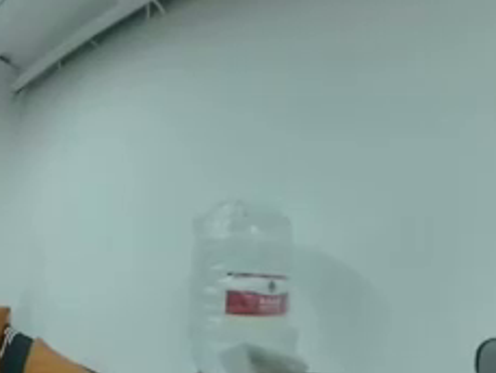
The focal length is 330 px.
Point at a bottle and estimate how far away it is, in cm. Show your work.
Position in the image: (239, 272)
Edge pixels: (191, 291), (289, 291)
Span in the image = 289 - 191 = 98 px
Real span ≈ 24.2 cm
Distance from the camera = focal length × real span / span in the image = 330 × 24.2 / 98 = 81.5 cm
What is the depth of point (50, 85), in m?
2.271
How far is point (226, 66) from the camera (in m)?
1.346
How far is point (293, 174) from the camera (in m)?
1.074
